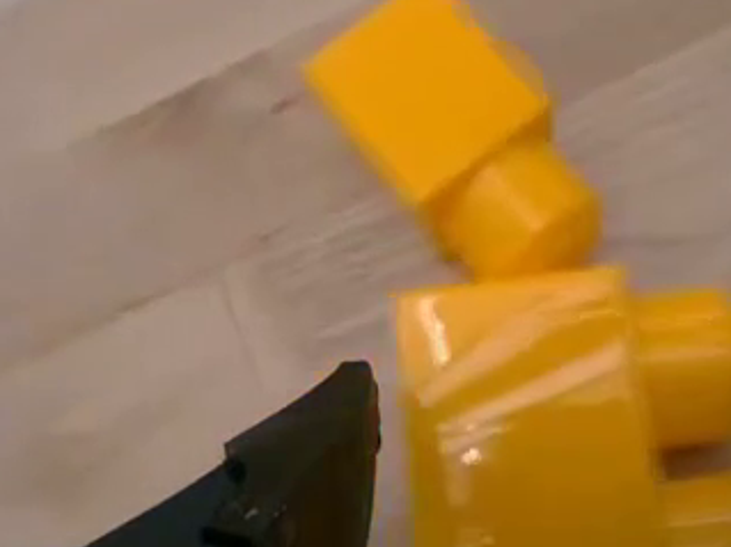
Query: Find the depth of the yellow block at (548,488). (Unit: inches)
Result: Around 4.2 inches.
Query: Which is the more faraway one, the surface at (271,536) or the surface at (718,522)?
Result: The surface at (718,522).
Query: How far is the surface at (521,342) from me, looking through this camera? (Unit: inches)
Result: Around 4.5 inches.
Query: The surface at (209,289) vs the surface at (548,172), which is nearer the lens?
Result: The surface at (548,172).
Query: Can you tell how far the surface at (392,353) is from the camera? (Unit: inches)
Result: Around 6.0 inches.
Query: What's the distance to the surface at (716,136) from the camera position? (Unit: inches)
Result: Around 5.8 inches.
Query: need distance the surface at (209,289) to the surface at (392,353)
(Unit: inches)
Result: Around 1.7 inches.
